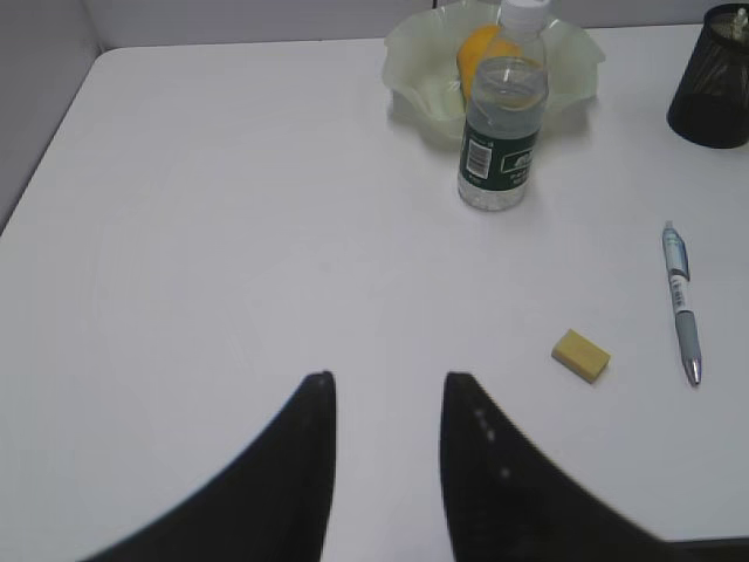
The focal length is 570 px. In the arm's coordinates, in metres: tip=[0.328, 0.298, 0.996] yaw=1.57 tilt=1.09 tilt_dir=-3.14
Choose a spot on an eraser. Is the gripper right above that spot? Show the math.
Eraser: pixel (581, 356)
Going straight down, the gripper lands: below the image
Gap right in the image ≈ 0.134 m
Gap up in the image ≈ 0.155 m
Image right, in the arm's axes = (cos(yaw), sin(yaw)) = (cos(1.57), sin(1.57)) = (0.001, 1.000)
Image up, in the arm's axes = (-sin(yaw), cos(yaw)) = (-1.000, 0.001)
Move = gap right × image right + gap up × image up = 0.134 × (0.001, 1.000) + 0.155 × (-1.000, 0.001) = (-0.155, 0.134) m
Target = tip + move = (0.328, 0.298) + (-0.155, 0.134) = (0.173, 0.432) m
Distance to move = √((-0.155)² + 0.134²) = 0.205 m
Lined up (within 0.02 m)? 0.205 ≥ 0.02, so no
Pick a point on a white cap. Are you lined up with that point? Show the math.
White cap: pixel (527, 18)
Going straight down, the gripper lands: below the image
Gap right in the image ≈ 0.094 m
Gap up in the image ≈ 0.319 m
Image right, in the arm's axes = (cos(yaw), sin(yaw)) = (cos(1.57), sin(1.57)) = (0.001, 1.000)
Image up, in the arm's axes = (-sin(yaw), cos(yaw)) = (-1.000, 0.001)
Move = gap right × image right + gap up × image up = 0.094 × (0.001, 1.000) + 0.319 × (-1.000, 0.001) = (-0.319, 0.094) m
Target = tip + move = (0.328, 0.298) + (-0.319, 0.094) = (0.009, 0.392) m
Distance to move = √((-0.319)² + 0.094²) = 0.333 m
Lined up (within 0.02 m)? 0.333 ≥ 0.02, so no
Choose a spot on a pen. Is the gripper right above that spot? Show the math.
Pen: pixel (674, 251)
Going straight down, the gripper lands: below the image
Gap right in the image ≈ 0.226 m
Gap up in the image ≈ 0.250 m
Image right, in the arm's axes = (cos(yaw), sin(yaw)) = (cos(1.57), sin(1.57)) = (0.001, 1.000)
Image up, in the arm's axes = (-sin(yaw), cos(yaw)) = (-1.000, 0.001)
Move = gap right × image right + gap up × image up = 0.226 × (0.001, 1.000) + 0.250 × (-1.000, 0.001) = (-0.250, 0.226) m
Target = tip + move = (0.328, 0.298) + (-0.250, 0.226) = (0.078, 0.524) m
Distance to move = √((-0.250)² + 0.226²) = 0.337 m
Lined up (within 0.02 m)? 0.337 ≥ 0.02, so no
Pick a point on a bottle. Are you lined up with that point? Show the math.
Bottle: pixel (510, 81)
Going straight down, the gripper lands: below the image
Gap right in the image ≈ 0.091 m
Gap up in the image ≈ 0.315 m
Image right, in the arm's axes = (cos(yaw), sin(yaw)) = (cos(1.57), sin(1.57)) = (0.001, 1.000)
Image up, in the arm's axes = (-sin(yaw), cos(yaw)) = (-1.000, 0.001)
Move = gap right × image right + gap up × image up = 0.091 × (0.001, 1.000) + 0.315 × (-1.000, 0.001) = (-0.315, 0.091) m
Target = tip + move = (0.328, 0.298) + (-0.315, 0.091) = (0.013, 0.389) m
Distance to move = √((-0.315)² + 0.091²) = 0.328 m
Lined up (within 0.02 m)? 0.328 ≥ 0.02, so no
